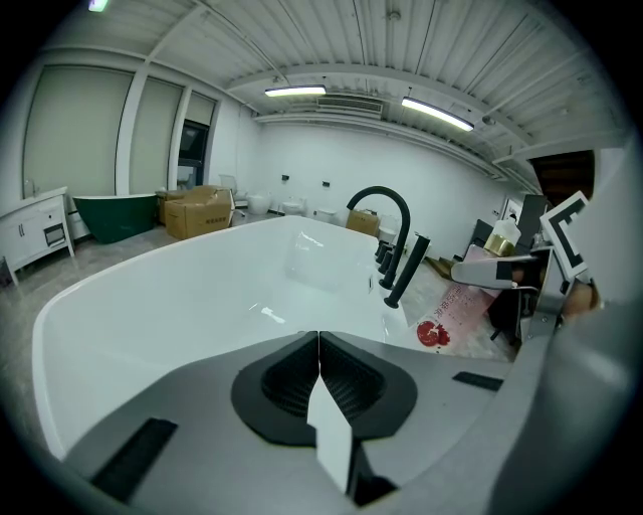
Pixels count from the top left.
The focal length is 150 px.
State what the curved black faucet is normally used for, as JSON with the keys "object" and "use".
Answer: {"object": "curved black faucet", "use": "running water into a bathtub"}
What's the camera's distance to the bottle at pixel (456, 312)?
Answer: 0.5 ft.
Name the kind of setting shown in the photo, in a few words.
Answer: A white-walled room with bathroom fixtures
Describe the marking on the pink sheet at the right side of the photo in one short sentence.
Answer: The pink sheet has a dark red printed design near its lower end.
